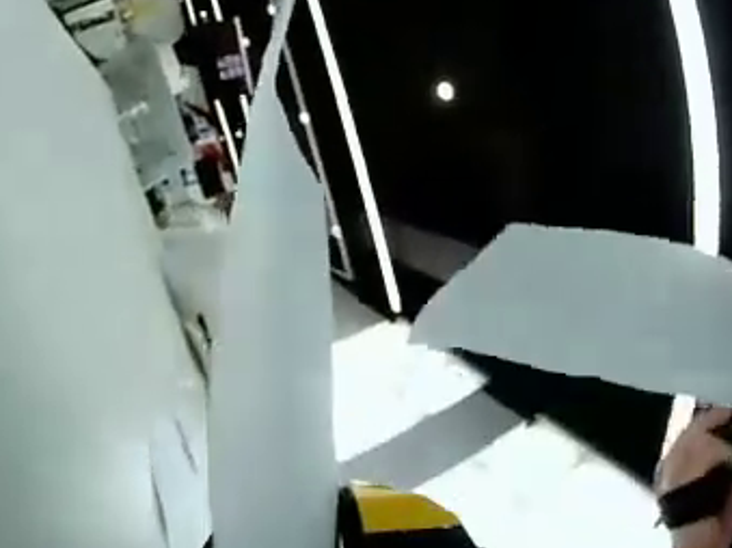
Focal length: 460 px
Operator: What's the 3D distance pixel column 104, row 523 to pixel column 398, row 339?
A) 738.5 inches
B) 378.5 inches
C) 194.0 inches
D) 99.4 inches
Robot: C
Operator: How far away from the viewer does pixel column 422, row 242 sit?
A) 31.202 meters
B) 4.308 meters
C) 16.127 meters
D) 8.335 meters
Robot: B
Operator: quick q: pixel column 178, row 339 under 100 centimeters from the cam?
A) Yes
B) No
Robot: A
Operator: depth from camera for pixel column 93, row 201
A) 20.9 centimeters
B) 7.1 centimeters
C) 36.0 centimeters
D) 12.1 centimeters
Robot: C
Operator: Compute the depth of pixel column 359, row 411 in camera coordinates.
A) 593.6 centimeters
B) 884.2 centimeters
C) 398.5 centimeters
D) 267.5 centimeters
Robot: C
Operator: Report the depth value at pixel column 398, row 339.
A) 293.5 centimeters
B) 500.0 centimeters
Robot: B
